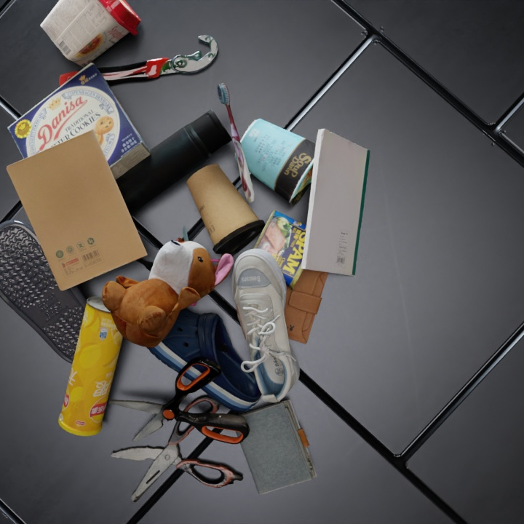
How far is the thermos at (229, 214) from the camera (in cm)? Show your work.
Opposite edges: (190, 175), (246, 245)
Physical size across the view ~ 14.3 cm
Apparent size = sqrt((246 - 190)**2 + (245 - 175)**2) = 90 px
Focal length ~ 670 px
Distance from the camera = focal length * physical size / apparent size = 670 * 14.3 / 90 = 106.5 cm
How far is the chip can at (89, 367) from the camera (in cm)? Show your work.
Opposite edges: (100, 299), (68, 433)
Physical size across the view ~ 21.7 cm
Apparent size = sqrt((100 - 68)**2 + (433 - 299)**2) = 138 px
Distance from the camera = focal length * physical size / apparent size = 670 * 21.7 / 138 = 105.4 cm
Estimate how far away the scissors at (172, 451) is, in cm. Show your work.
Opposite edges: (111, 401), (242, 479)
Physical size across the view ~ 25.0 cm
Apparent size = sqrt((242 - 111)**2 + (479 - 401)**2) = 152 px
Distance from the camera = focal length * physical size / apparent size = 670 * 25.0 / 152 = 110.2 cm
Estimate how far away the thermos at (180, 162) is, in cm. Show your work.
Opposite edges: (122, 195), (222, 123)
Physical size across the view ~ 19.9 cm
Apparent size = sqrt((222 - 122)**2 + (195 - 123)**2) = 123 px
Distance from the camera = focal length * physical size / apparent size = 670 * 19.9 / 123 = 108.4 cm
